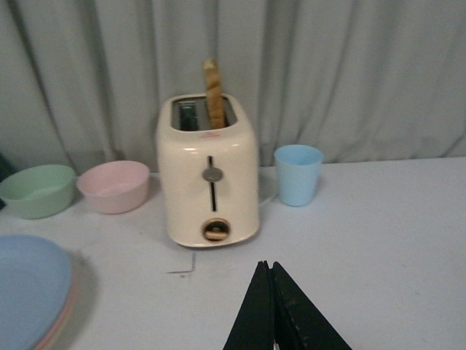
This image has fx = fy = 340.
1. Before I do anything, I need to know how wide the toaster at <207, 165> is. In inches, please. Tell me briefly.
The estimated width of the toaster at <207, 165> is 4.9 in.
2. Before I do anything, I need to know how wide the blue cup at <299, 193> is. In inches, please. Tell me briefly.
The estimated width of the blue cup at <299, 193> is 2.6 in.
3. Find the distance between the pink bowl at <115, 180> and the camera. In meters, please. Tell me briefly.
Measured from the camera, the pink bowl at <115, 180> is 0.609 m away.
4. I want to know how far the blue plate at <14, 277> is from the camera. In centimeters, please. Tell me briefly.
The blue plate at <14, 277> has a depth from the camera of 42.6 cm.
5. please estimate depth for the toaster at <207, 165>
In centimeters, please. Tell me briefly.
In this image, the depth of the toaster at <207, 165> is roughly 39.8 cm.
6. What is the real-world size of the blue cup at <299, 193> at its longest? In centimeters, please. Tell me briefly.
The estimated length of the blue cup at <299, 193> is 10.2 cm.
